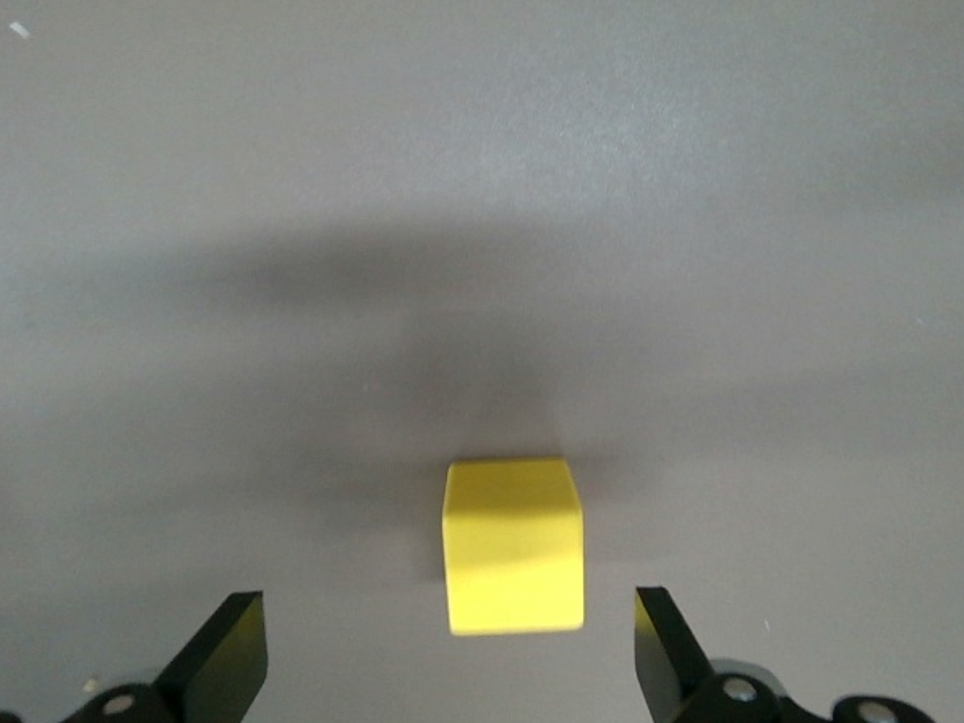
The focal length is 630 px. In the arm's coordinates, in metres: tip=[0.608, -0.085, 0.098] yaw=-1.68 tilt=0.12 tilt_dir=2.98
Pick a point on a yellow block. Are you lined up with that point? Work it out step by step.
Yellow block: at (511, 524)
Where the gripper would land: (461, 489)
Gap right in the image ≈ 0.018 m
Gap up in the image ≈ -0.007 m
Image right, in the arm's axes = (cos(yaw), sin(yaw)) = (cos(-1.68), sin(-1.68)) = (-0.109, -0.994)
Image up, in the arm's axes = (-sin(yaw), cos(yaw)) = (0.994, -0.109)
Move = gap right × image right + gap up × image up = 0.018 × (-0.109, -0.994) + (-0.007) × (0.994, -0.109) = (-0.009, -0.017) m
Target = tip + move = (0.608, -0.085) + (-0.009, -0.017) = (0.599, -0.102) m
Length of the move = √((-0.009)² + (-0.017)²) = 0.019 m
Lined up (within 0.02 m)? 0.019 < 0.02, so yes
